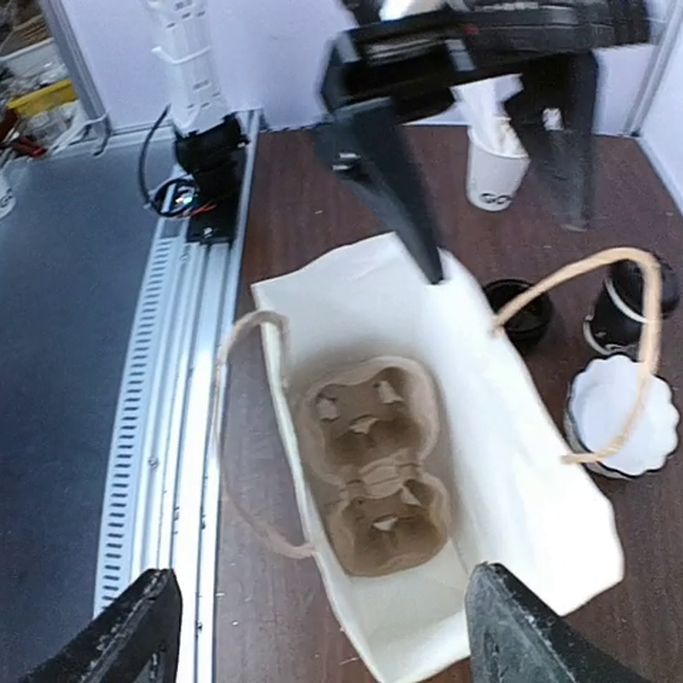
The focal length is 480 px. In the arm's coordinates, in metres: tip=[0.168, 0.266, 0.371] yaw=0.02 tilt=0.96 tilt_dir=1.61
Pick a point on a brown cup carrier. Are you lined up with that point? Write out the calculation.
Brown cup carrier: pixel (369, 420)
Going straight down, the gripper lands at: (342, 599)
Error right in the image ~ 0.027 m
Error up in the image ~ 0.138 m
Image right, in the arm's axes = (cos(yaw), sin(yaw)) = (cos(0.02), sin(0.02)) = (1.000, 0.020)
Image up, in the arm's axes = (-sin(yaw), cos(yaw)) = (-0.020, 1.000)
Move = error right * image right + error up * image up = 0.027 * (1.000, 0.020) + 0.138 * (-0.020, 1.000) = (0.024, 0.139) m
New position = tip + move = (0.168, 0.266) + (0.024, 0.139) = (0.192, 0.405) m
Length of the move = sqrt(0.024**2 + 0.139**2) = 0.141 m
Lined up (within 0.02 m)? 0.141 >= 0.02, so no
